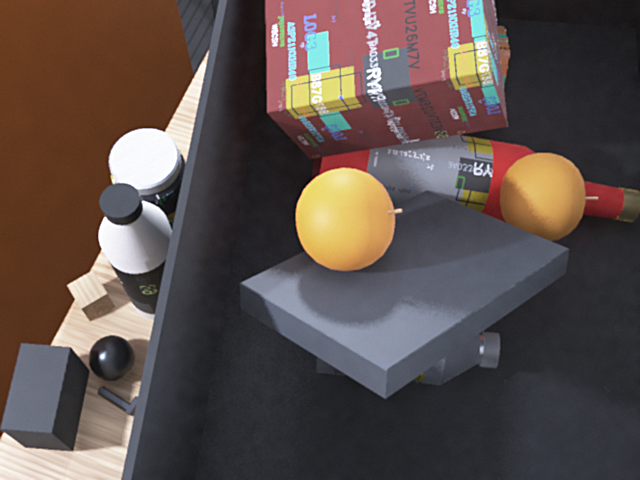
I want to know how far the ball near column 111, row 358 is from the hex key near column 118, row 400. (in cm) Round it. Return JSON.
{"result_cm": 4}
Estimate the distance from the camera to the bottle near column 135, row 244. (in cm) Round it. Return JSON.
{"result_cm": 68}
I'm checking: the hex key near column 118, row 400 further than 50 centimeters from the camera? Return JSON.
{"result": true}
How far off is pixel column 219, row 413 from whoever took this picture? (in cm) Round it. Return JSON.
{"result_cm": 76}
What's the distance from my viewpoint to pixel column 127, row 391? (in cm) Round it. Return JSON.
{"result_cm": 77}
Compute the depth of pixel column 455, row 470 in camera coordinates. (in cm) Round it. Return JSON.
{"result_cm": 74}
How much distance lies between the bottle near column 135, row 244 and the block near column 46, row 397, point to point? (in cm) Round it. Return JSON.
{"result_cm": 15}
